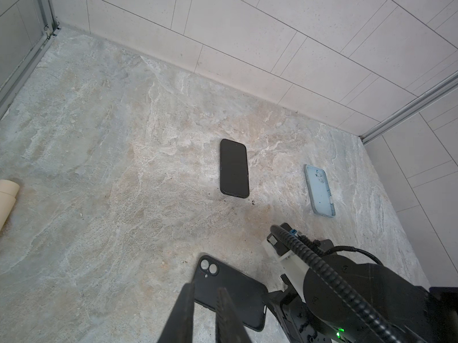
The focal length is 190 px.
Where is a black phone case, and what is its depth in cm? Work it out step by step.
Position in the image: (246, 289)
Endpoints: (194, 274), (265, 310)
Size in the image = sqrt((265 - 194)^2 + (310 - 274)^2) = 80 px
Physical size ≈ 15.2 cm
Distance = focal length * physical size / size in the image = 190 * 15.2 / 80 = 36.1 cm
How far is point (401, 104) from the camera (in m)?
0.722
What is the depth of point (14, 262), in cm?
26.7
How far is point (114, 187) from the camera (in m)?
0.362
